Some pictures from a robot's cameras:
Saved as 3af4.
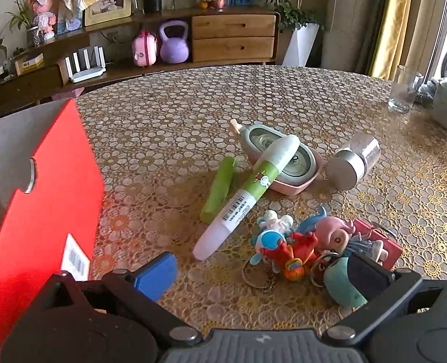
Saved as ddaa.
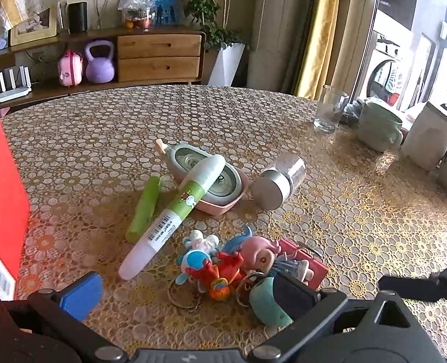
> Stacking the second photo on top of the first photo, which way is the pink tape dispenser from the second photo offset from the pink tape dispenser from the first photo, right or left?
left
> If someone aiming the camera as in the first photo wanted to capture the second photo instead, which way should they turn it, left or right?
right
